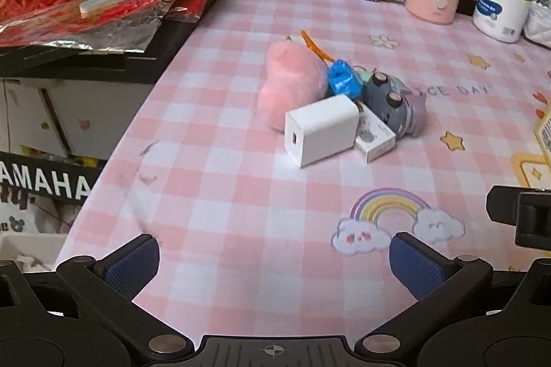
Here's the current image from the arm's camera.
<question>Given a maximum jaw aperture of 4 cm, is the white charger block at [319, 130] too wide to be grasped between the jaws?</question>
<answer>Yep</answer>
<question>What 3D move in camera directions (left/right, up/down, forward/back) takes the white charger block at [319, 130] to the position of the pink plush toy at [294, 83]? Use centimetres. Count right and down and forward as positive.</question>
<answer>(-1.7, -3.9, 2.7)</answer>
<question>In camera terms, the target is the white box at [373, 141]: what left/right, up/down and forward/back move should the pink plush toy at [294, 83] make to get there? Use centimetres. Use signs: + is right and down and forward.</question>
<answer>(6.4, 4.7, -0.3)</answer>
